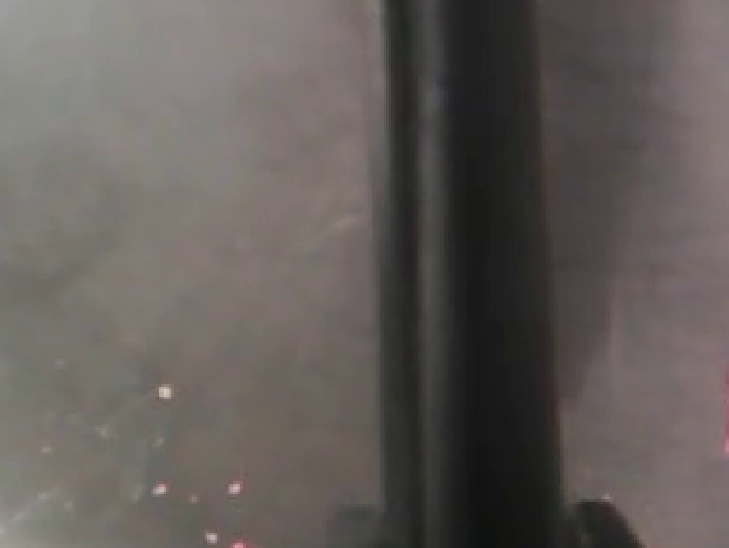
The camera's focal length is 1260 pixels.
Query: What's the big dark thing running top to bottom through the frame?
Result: It's a dark, smooth upright post or tube, but I can't tell exactly what it's part of.
Query: Tell me how far into the scene the spot near column 24, row 172 sits, measured from the camera. A rough figure will do.
Result: 14 cm
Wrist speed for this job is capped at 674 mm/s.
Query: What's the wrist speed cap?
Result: 674 mm/s
Query: the depth at point column 446, row 505? A rough figure will do.
Result: 10 cm
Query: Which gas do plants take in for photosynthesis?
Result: Carbon dioxide
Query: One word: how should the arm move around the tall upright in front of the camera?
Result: Slowly
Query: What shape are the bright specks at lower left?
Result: They're small, roughly round dots.
